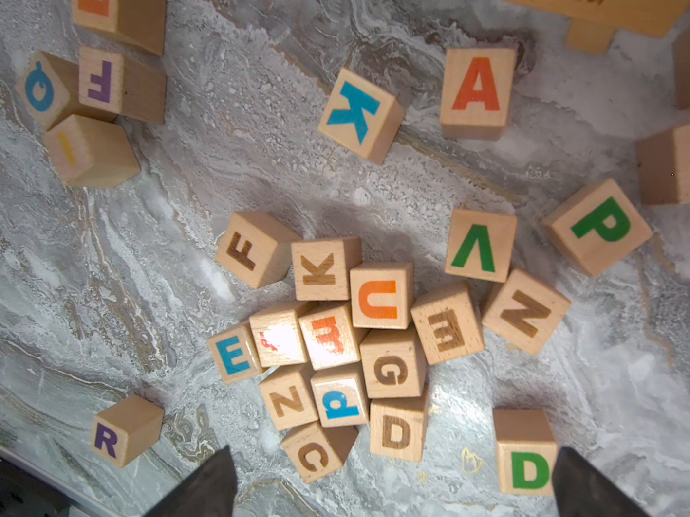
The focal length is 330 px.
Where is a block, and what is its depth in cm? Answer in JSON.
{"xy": [476, 91], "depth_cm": 14.3}
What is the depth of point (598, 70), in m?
0.16
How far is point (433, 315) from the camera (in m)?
0.16
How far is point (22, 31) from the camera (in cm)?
22.0
